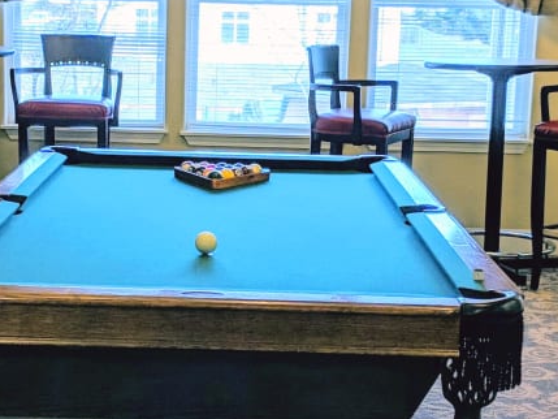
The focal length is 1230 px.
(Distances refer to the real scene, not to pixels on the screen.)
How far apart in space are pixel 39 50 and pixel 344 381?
456 centimetres

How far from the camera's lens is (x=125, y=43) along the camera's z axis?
671 cm

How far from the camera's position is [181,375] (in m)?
2.55

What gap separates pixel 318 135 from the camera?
6.08 m

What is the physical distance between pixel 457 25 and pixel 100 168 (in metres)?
3.19

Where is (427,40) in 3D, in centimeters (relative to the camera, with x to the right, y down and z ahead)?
(81, -92, 677)

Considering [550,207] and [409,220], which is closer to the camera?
[409,220]

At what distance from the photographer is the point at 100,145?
6.15 m

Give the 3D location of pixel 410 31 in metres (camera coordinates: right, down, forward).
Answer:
(0.72, -0.97, 6.75)

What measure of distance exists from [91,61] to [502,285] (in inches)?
166

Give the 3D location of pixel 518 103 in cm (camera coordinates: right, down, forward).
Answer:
(133, -59, 689)

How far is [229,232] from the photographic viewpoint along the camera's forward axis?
3.12m

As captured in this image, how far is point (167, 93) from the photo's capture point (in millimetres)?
6752

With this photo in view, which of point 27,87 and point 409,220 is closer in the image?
point 409,220

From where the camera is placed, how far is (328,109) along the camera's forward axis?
6495 mm

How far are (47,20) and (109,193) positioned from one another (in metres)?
3.27

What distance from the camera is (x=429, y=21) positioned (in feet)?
22.2

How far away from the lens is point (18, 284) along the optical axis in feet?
8.13

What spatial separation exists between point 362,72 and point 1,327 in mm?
4591

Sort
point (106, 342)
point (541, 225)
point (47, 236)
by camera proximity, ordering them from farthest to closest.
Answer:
1. point (541, 225)
2. point (47, 236)
3. point (106, 342)

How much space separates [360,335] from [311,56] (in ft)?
13.0

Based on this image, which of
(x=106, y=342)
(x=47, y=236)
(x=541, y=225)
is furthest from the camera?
(x=541, y=225)

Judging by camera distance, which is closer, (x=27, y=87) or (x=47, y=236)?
(x=47, y=236)
